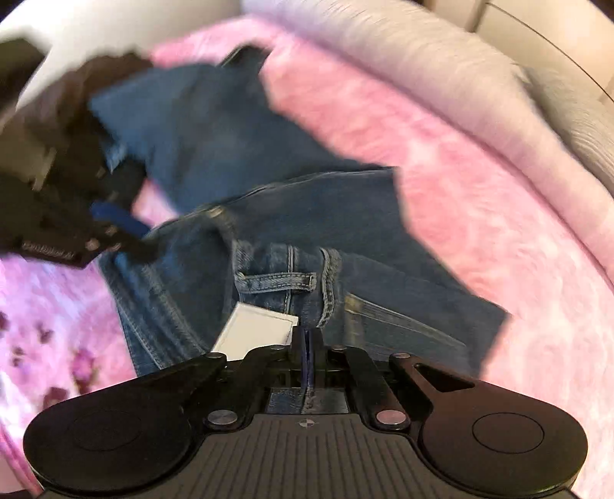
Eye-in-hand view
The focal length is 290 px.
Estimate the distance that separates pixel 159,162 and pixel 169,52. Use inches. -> approximately 15.7 inches
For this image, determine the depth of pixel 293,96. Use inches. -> approximately 17.3 inches
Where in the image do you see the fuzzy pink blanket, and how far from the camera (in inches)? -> 479,215, 14.9 inches
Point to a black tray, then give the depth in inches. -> I can't spot any black tray.
